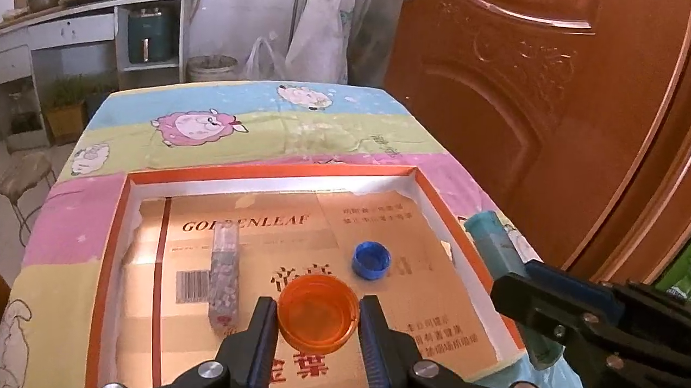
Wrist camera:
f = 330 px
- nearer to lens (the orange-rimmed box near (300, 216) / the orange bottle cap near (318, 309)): orange bottle cap
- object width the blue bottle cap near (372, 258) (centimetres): 3
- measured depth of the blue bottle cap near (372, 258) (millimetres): 269
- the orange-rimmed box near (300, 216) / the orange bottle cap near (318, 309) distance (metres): 0.19
